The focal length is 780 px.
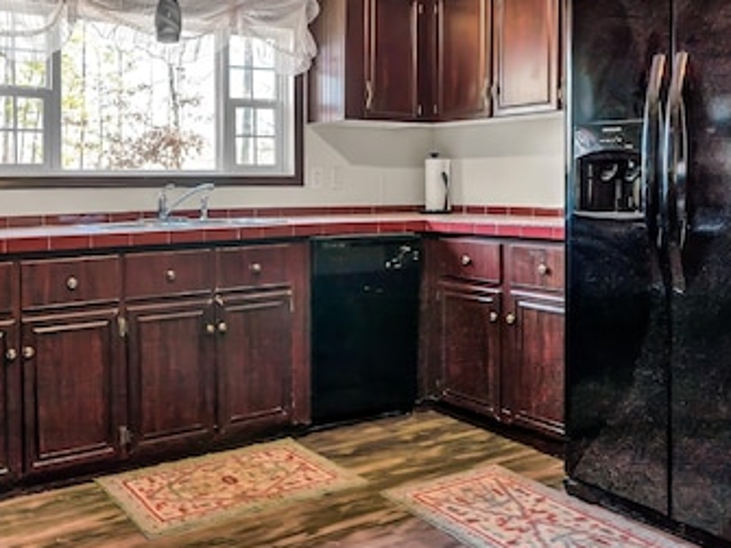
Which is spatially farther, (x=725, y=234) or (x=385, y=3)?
(x=385, y=3)

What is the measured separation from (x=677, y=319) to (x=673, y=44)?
843mm

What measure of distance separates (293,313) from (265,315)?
15 cm

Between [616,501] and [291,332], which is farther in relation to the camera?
[291,332]

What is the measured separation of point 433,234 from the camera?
3.80m

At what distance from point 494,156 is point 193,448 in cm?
219

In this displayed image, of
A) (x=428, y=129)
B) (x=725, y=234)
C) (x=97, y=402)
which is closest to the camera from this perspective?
(x=725, y=234)

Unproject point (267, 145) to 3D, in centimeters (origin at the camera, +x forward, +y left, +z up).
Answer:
(404, 52, 68)

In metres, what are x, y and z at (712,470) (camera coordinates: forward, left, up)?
(2.56, -1.01, -0.57)

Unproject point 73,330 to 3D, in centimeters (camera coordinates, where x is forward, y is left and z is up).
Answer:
(280, 108, -21)

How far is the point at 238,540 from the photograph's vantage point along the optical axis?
8.21 ft

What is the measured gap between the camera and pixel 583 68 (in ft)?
9.06

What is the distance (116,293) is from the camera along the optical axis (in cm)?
290

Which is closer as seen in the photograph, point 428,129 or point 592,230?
point 592,230

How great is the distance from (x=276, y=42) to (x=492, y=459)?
7.16ft

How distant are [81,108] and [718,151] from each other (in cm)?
255

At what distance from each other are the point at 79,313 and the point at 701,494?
6.96ft

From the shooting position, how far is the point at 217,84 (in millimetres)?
3831

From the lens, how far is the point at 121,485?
9.43 feet

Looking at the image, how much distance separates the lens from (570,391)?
2.94m

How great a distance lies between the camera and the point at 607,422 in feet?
9.25

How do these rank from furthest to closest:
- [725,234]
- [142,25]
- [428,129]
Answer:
[428,129]
[142,25]
[725,234]

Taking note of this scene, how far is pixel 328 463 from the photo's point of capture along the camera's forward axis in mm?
3194
